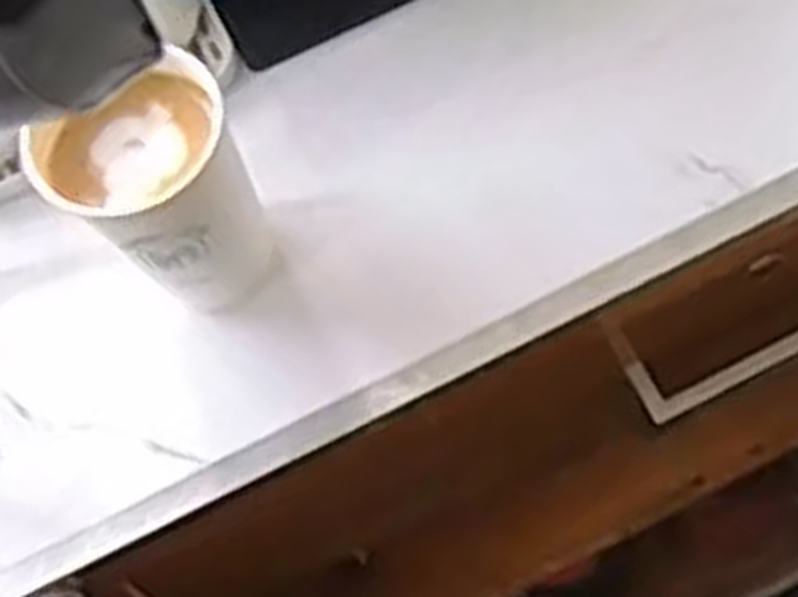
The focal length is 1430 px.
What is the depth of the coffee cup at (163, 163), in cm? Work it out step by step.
Opposite edges: (108, 98), (234, 307)
Actual size ≈ 11.8 cm
Size in the image = √((234 − 108)² + (307 − 98)²) = 244 px
Distance = focal length × actual size ÷ size in the image = 1430 × 11.8 ÷ 244 = 69.2 cm
